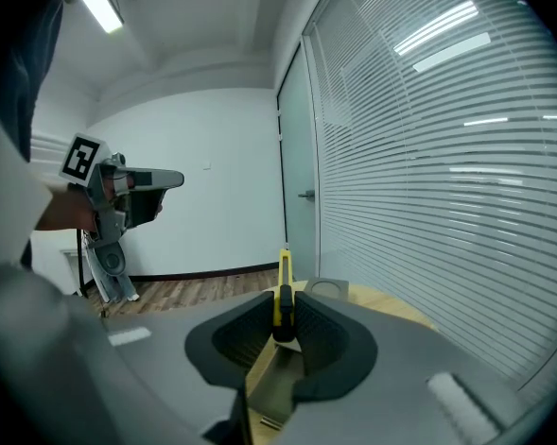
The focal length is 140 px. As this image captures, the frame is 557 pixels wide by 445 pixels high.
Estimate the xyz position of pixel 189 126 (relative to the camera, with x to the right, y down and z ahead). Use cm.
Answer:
(-107.0, -114.8, 136.4)

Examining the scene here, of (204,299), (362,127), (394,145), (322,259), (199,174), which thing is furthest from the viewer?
(199,174)

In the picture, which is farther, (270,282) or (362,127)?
(270,282)

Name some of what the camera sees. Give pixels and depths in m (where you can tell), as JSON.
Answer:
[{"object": "handle", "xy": [307, 195], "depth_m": 0.987}, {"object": "knife", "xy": [285, 271]}]

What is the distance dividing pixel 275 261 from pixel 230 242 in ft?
2.119

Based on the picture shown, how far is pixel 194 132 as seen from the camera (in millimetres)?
1395

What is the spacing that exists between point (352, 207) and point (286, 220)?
1.190 metres

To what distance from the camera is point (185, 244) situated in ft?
5.431

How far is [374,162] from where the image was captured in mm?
441

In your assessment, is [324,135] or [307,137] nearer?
[324,135]

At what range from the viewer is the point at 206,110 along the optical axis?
1355 mm

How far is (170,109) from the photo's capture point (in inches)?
49.44

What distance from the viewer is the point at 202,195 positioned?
5.163 ft

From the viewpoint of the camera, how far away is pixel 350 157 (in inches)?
21.97

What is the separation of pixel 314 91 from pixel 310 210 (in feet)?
2.653

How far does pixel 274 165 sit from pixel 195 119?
1.139 m

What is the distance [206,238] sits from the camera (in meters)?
1.686

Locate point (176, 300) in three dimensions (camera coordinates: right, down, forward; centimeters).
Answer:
(-114.8, 87.3, 129.0)
